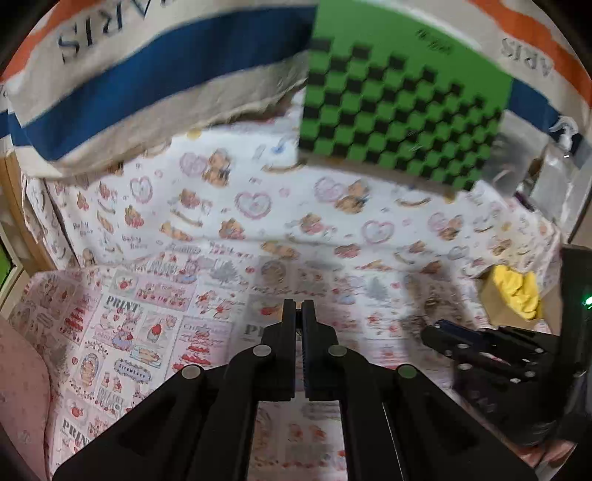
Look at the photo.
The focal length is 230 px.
Operator: Which one is deeper in the image, the spot at pixel (476, 336) or the spot at pixel (348, 294)?
Robot: the spot at pixel (348, 294)
Operator: which one is more distant the spot at pixel (247, 334) or the spot at pixel (261, 204)
Robot: the spot at pixel (261, 204)
Operator: Distance from camera: which is greater, the spot at pixel (272, 226) or the spot at pixel (197, 342)?
Robot: the spot at pixel (272, 226)
Operator: How far does the camera sit from the spot at pixel (279, 197)?
Robot: 8.4 inches
Operator: Please estimate how far the spot at pixel (272, 226) lies from the spot at pixel (197, 342).
Robot: 5.4 inches
